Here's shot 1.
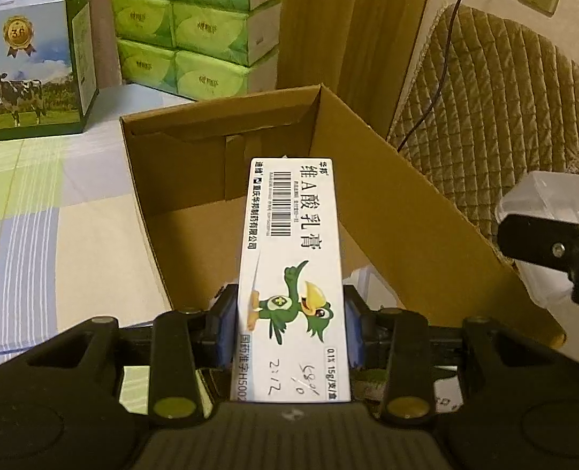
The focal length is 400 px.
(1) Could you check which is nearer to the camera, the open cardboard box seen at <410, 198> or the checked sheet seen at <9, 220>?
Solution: the open cardboard box
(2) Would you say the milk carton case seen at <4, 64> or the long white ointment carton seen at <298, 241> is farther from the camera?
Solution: the milk carton case
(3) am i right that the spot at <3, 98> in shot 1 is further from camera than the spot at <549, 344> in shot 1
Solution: yes
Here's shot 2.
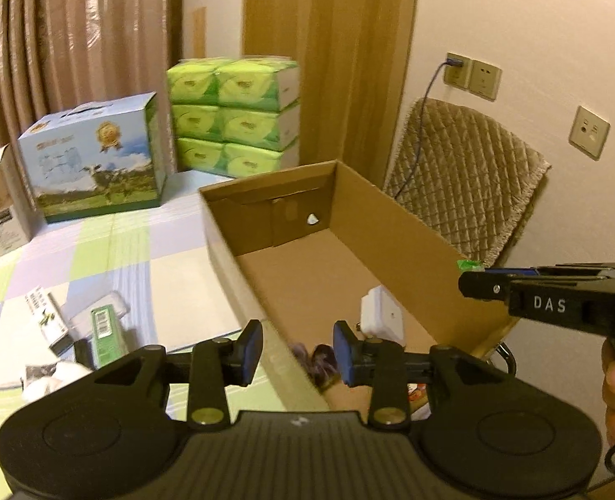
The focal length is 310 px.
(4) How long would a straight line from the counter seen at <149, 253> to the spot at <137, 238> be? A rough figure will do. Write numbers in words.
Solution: fifty-one millimetres
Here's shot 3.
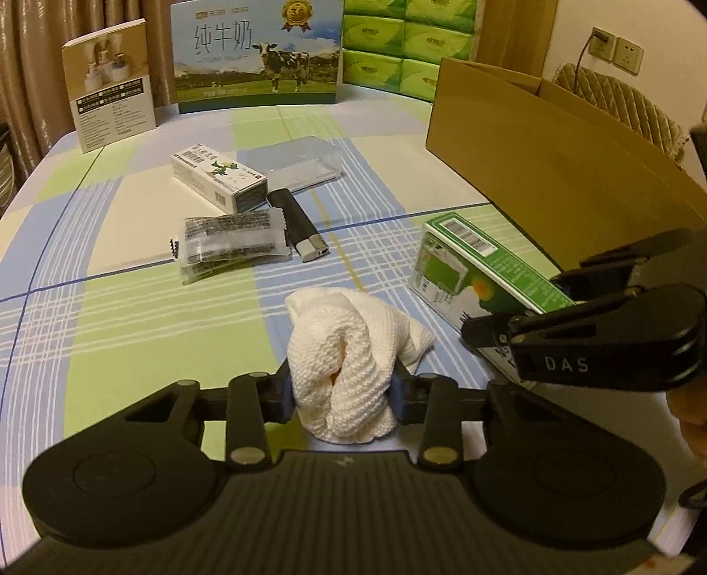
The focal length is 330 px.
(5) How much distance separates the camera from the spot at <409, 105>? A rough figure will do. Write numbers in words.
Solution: five hundred forty millimetres
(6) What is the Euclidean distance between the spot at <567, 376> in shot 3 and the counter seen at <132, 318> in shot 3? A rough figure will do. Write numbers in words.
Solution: two hundred fifty-three millimetres
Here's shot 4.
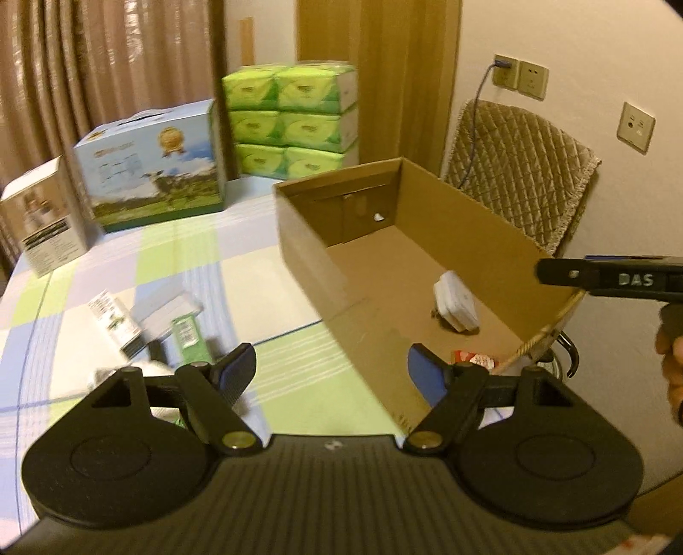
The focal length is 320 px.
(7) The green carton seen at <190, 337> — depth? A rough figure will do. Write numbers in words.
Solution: three hundred five millimetres
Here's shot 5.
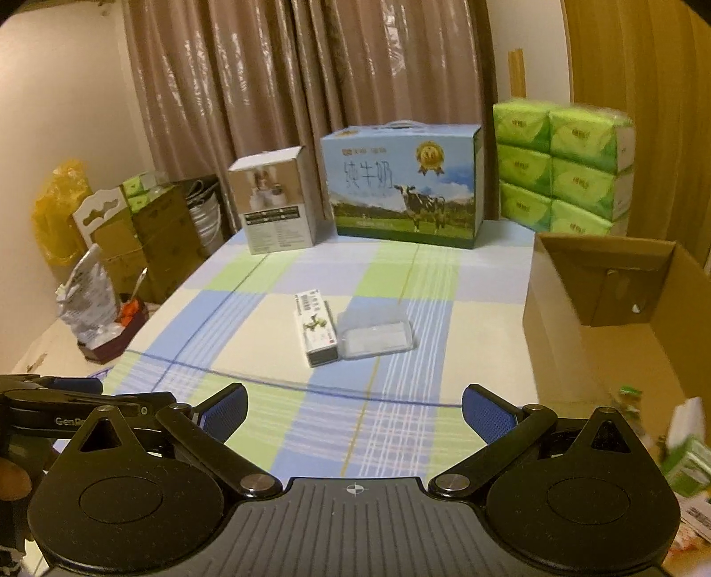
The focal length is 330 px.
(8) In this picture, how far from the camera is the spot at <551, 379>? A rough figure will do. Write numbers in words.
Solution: two hundred fifty-seven millimetres
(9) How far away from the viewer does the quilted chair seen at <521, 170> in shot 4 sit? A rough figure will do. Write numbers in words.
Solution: six hundred sixty-two millimetres
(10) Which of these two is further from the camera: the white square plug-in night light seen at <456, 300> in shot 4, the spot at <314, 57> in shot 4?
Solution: the spot at <314, 57> in shot 4
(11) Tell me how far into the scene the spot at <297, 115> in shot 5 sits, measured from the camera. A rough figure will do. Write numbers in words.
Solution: one thousand two hundred seventy millimetres
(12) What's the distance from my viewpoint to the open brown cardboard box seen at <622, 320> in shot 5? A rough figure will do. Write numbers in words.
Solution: three hundred thirty-eight millimetres
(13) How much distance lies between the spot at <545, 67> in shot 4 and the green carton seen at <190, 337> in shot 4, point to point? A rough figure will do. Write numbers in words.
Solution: eight hundred ninety-nine millimetres
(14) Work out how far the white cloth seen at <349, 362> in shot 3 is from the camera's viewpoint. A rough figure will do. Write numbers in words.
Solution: one hundred twenty-two millimetres
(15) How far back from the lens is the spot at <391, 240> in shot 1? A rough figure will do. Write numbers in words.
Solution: three hundred seventy-three millimetres
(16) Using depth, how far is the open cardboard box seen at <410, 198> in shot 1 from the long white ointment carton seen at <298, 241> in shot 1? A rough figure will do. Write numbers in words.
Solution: two hundred three millimetres
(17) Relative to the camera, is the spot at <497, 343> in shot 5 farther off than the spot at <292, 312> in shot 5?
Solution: no
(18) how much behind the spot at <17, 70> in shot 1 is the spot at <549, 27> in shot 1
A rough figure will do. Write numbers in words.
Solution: one hundred seventeen millimetres
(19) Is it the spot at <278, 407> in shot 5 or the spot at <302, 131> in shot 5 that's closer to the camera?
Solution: the spot at <278, 407> in shot 5
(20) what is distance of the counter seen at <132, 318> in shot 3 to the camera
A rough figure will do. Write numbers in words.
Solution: one hundred ninety-four millimetres
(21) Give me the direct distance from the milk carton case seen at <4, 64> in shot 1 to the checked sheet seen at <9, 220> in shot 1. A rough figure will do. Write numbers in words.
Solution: two hundred eleven millimetres
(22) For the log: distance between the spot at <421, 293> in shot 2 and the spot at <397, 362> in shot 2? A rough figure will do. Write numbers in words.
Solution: three hundred fifteen millimetres
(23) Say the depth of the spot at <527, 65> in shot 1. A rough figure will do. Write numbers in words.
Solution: five hundred fifty millimetres
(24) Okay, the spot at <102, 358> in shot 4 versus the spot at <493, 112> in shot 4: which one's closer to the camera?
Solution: the spot at <102, 358> in shot 4
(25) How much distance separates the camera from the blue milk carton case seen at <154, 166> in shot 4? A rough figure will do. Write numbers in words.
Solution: four hundred eighty-eight millimetres
